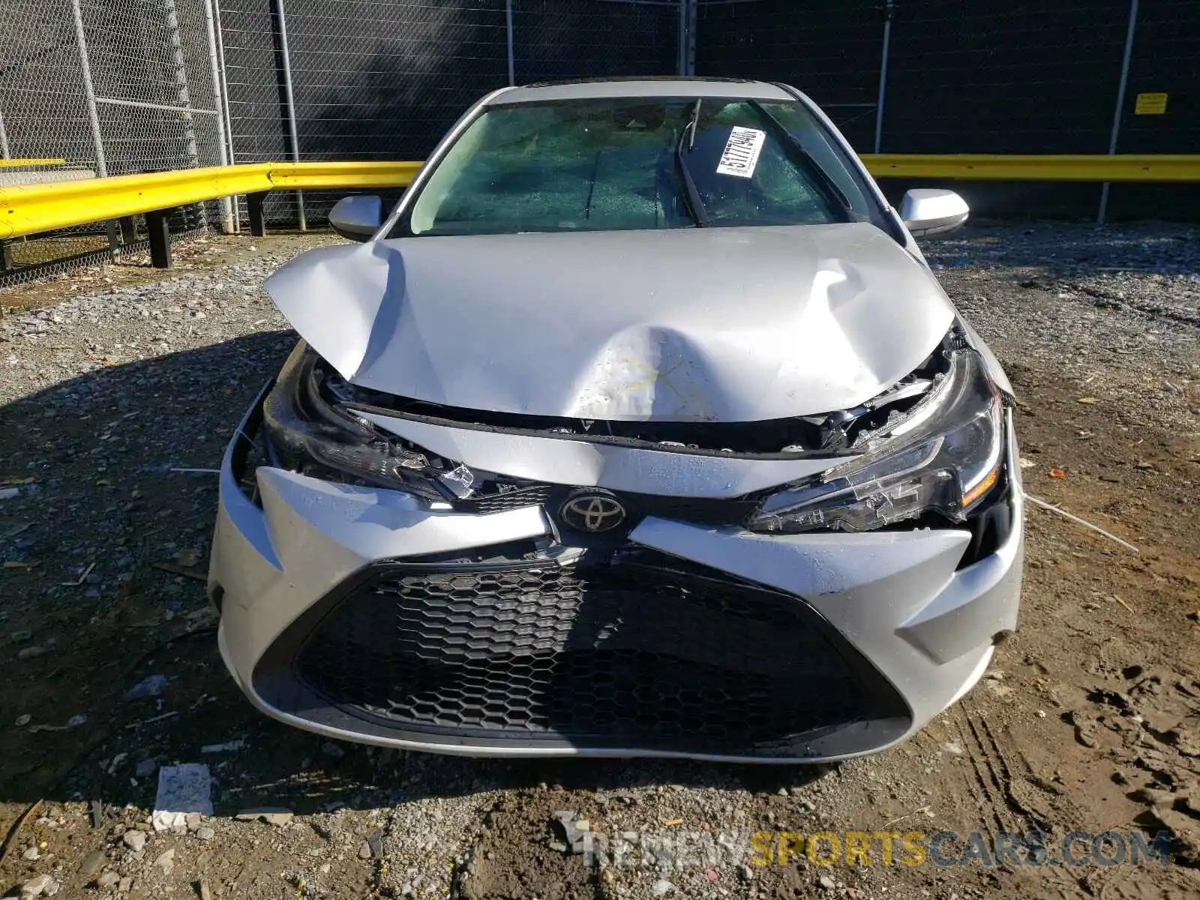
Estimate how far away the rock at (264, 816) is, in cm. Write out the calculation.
Edge pixels: (240, 810), (292, 819)
True size ≈ 11.5 cm
Size in the image = √((292 - 240)² + (819 - 810)²) = 53 px
Focal length ≈ 930 px
Distance from the camera = focal length × true size / size in the image = 930 × 11.5 / 53 = 201.8 cm
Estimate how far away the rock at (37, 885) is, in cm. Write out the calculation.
Edge pixels: (20, 892), (58, 884)
True size ≈ 7.9 cm
Size in the image = √((58 - 20)² + (892 - 884)²) = 39 px
Distance from the camera = focal length × true size / size in the image = 930 × 7.9 / 39 = 188.4 cm
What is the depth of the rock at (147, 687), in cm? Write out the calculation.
Edge pixels: (127, 691), (167, 684)
True size ≈ 10.8 cm
Size in the image = √((167 - 127)² + (691 - 684)²) = 41 px
Distance from the camera = focal length × true size / size in the image = 930 × 10.8 / 41 = 245.0 cm
